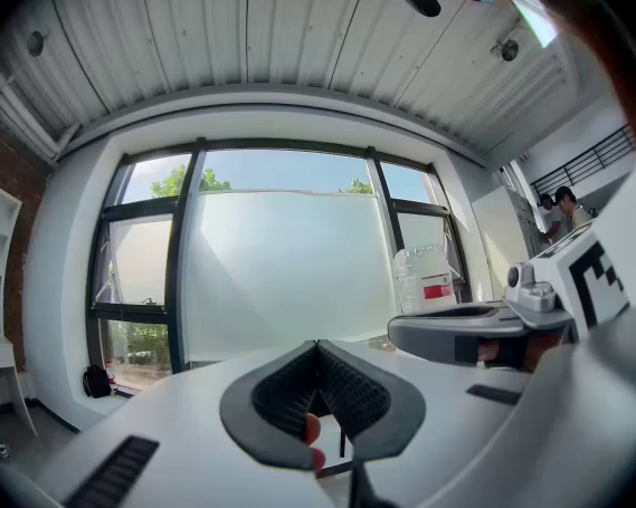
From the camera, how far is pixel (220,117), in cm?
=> approximately 101.7 cm
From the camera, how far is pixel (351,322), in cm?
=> approximately 116.5 cm
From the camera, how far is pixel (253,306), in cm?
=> approximately 103.9 cm
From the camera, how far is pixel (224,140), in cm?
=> approximately 125.2 cm
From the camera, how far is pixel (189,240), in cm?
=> approximately 103.4 cm
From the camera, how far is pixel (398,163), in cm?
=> approximately 167.2 cm
